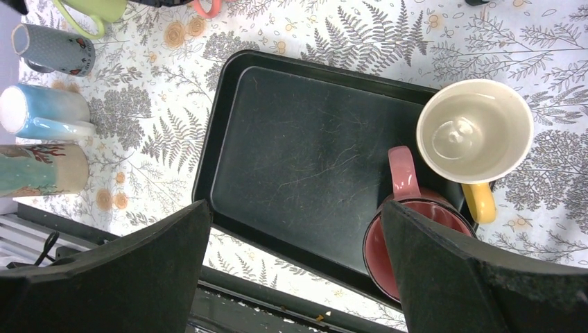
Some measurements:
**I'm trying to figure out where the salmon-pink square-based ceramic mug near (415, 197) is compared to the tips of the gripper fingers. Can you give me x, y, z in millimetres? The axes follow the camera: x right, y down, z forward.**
(94, 3, 85)

